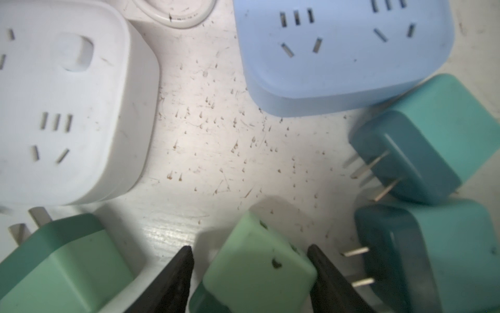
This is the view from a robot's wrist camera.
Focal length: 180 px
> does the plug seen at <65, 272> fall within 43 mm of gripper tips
No.
